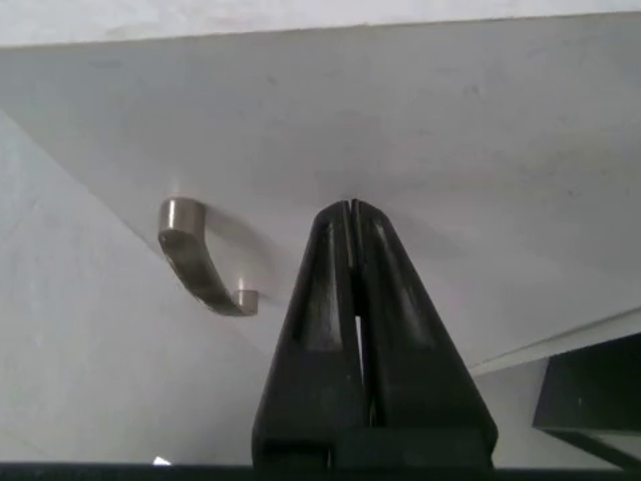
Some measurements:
> Which one is closer up, the spot at pixel (554, 425) or the spot at pixel (138, 287)? Use a full sentence.
Between the spot at pixel (138, 287) and the spot at pixel (554, 425), the nearer to the camera turns out to be the spot at pixel (554, 425).
> Checking: how far is the spot at pixel (142, 261) from the spot at pixel (30, 286) in cm? Use a full sentence.
The spot at pixel (142, 261) and the spot at pixel (30, 286) sit about 27.7 cm from each other.
> Could you estimate how far the spot at pixel (38, 207) is from the camera in cm? Use a full sentence.
In this image, the depth of the spot at pixel (38, 207) is roughly 115.3 cm.
